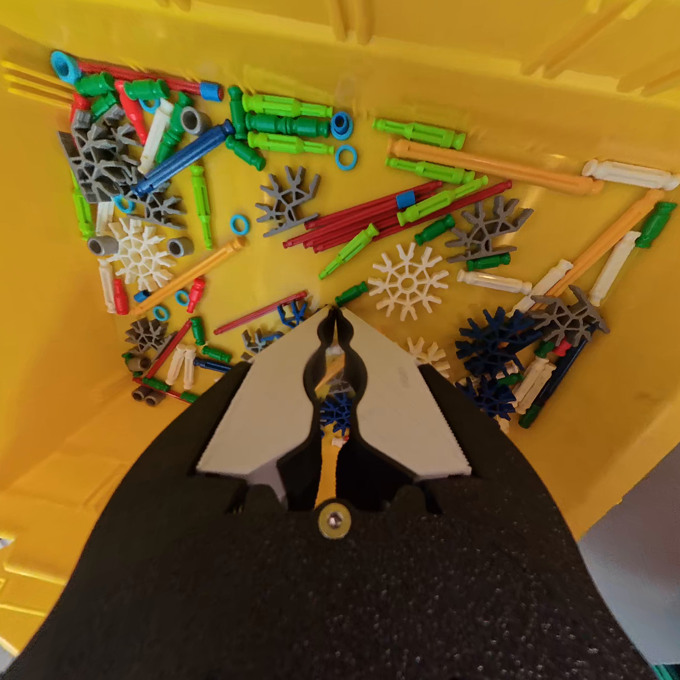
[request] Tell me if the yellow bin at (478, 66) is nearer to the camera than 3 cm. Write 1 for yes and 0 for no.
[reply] 0
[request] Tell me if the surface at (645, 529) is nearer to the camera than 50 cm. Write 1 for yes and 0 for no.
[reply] 1
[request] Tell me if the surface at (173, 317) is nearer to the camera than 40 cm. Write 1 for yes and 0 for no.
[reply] 1
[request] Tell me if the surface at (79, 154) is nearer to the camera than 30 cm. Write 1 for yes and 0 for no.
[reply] 1
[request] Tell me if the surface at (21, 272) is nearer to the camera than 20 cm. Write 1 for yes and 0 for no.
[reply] 1
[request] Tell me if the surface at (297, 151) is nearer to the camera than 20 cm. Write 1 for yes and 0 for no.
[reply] 1
